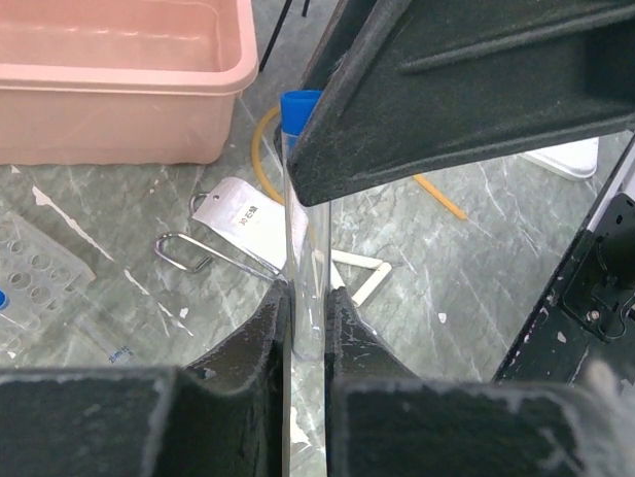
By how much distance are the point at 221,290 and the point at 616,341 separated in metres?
0.42

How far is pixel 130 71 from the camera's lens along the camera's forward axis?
0.976ft

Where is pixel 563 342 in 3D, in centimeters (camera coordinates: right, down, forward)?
(25.6, 10.8, 45.0)

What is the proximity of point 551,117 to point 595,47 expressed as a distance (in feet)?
0.06

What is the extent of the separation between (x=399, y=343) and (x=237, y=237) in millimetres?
181

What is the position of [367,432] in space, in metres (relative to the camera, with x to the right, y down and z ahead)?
(0.004, 0.014, 0.031)

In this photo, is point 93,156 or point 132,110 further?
point 93,156

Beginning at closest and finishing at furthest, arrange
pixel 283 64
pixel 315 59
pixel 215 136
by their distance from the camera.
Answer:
pixel 315 59
pixel 215 136
pixel 283 64

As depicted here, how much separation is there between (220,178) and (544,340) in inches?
14.51

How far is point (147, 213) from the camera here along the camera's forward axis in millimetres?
414

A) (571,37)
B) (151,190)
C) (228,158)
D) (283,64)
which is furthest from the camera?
(283,64)

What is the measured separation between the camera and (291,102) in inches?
4.46

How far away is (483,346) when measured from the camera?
0.43 m

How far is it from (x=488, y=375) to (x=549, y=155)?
288 mm

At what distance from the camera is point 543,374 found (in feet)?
1.42

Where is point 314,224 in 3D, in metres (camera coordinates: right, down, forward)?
(-0.001, -0.004, 0.116)

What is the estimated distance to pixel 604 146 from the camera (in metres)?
0.58

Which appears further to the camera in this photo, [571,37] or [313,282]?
[313,282]

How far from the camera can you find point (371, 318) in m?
0.42

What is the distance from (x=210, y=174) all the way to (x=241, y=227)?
0.07m

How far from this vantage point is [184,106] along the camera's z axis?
0.33m

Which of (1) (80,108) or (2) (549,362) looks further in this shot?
(2) (549,362)

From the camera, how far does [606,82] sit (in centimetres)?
9.5
